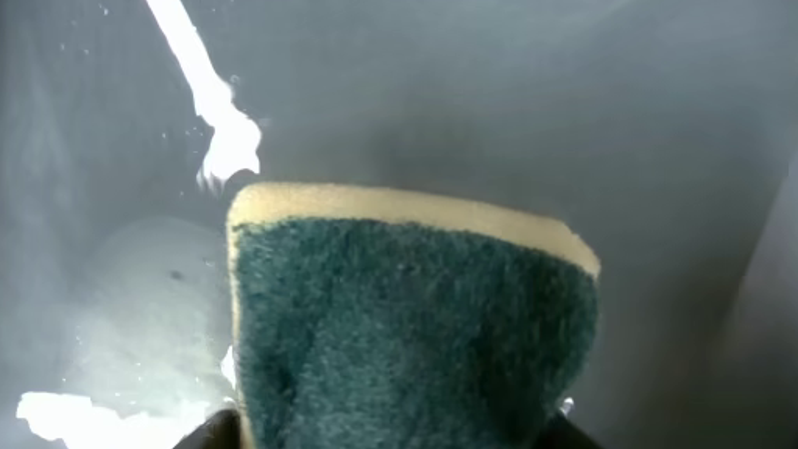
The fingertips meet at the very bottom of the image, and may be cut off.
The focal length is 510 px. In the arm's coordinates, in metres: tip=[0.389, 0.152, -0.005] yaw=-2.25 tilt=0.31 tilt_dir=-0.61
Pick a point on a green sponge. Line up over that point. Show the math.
Green sponge: at (415, 296)
Where the gripper would land: (385, 437)
Offset right in the picture ≈ 0.005 m
Offset up in the picture ≈ 0.032 m
Picture right, in the arm's axes = (cos(yaw), sin(yaw)) = (cos(-2.25), sin(-2.25)) = (-0.628, -0.778)
Picture up, in the arm's axes = (-sin(yaw), cos(yaw)) = (0.778, -0.628)
Move = offset right × picture right + offset up × picture up = 0.005 × (-0.628, -0.778) + 0.032 × (0.778, -0.628) = (0.022, -0.024) m
New position = tip + move = (0.389, 0.152) + (0.022, -0.024) = (0.411, 0.128) m
Distance to move = √(0.022² + (-0.024)²) = 0.033 m
Lined up to begin with (within 0.02 m)? 0.033 ≥ 0.02, so no
